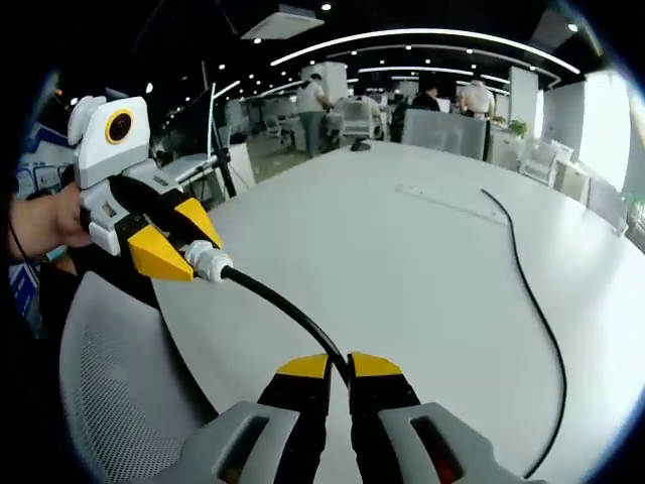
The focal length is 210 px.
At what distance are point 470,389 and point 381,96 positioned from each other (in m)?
3.819

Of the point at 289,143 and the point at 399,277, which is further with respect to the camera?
the point at 289,143

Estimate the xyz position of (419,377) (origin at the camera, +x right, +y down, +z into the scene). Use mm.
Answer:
(93, 135, 184)

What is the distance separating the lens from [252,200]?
0.588 metres

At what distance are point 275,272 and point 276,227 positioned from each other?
0.142m

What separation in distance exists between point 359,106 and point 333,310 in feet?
9.525

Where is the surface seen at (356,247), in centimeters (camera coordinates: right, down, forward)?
(4.2, -0.5, 36.7)

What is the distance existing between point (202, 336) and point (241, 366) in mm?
86

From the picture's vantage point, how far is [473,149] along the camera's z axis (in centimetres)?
79.6

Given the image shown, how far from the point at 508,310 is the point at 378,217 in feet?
1.015

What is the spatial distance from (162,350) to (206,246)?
27.2cm

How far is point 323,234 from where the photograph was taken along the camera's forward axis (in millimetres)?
408

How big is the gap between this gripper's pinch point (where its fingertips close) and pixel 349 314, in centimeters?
14.0

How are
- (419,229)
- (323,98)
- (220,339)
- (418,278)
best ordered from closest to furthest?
1. (220,339)
2. (418,278)
3. (419,229)
4. (323,98)

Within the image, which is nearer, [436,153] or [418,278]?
[418,278]

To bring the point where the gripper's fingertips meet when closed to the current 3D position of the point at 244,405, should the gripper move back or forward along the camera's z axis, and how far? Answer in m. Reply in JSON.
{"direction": "back", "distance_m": 0.075}

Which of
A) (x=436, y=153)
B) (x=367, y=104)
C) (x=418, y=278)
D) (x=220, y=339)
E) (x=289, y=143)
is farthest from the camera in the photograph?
(x=289, y=143)

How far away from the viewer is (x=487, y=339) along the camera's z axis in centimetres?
19.7

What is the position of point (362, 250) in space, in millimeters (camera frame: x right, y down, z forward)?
(51, 0, 358)

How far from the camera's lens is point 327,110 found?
2987mm

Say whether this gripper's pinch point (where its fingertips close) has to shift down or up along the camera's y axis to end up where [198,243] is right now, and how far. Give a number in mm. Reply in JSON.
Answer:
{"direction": "up", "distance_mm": 66}

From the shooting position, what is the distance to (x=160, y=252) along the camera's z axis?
0.090 meters

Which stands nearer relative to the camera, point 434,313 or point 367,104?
point 434,313

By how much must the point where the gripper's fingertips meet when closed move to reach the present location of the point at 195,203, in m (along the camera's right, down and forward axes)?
(-0.102, -0.096, 0.002)

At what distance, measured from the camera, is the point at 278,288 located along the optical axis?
0.310 metres

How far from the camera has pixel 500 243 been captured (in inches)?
12.90

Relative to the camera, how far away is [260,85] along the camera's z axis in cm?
422.1
